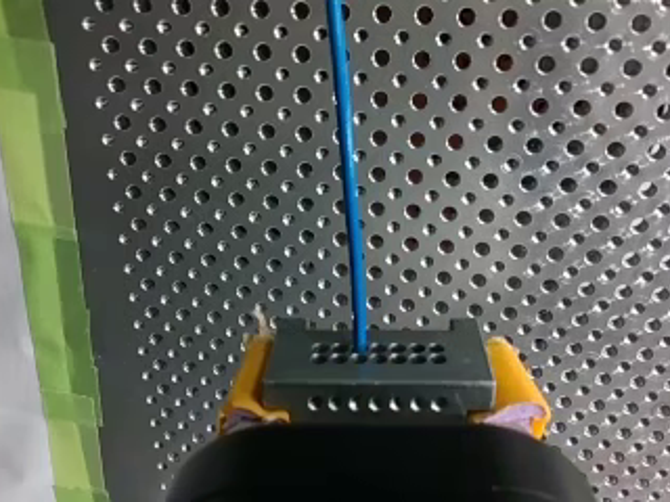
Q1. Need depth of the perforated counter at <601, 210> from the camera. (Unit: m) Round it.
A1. That's 0.33 m.

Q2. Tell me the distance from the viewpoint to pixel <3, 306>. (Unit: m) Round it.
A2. Somewhere near 0.43 m.

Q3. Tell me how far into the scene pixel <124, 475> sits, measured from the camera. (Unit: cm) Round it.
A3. 47 cm from the camera.

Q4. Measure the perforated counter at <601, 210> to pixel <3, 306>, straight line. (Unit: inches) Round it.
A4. I'd say 15 in.

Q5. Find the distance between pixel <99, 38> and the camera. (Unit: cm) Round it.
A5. Approximately 34 cm.

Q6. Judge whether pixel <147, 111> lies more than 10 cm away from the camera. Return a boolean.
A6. true

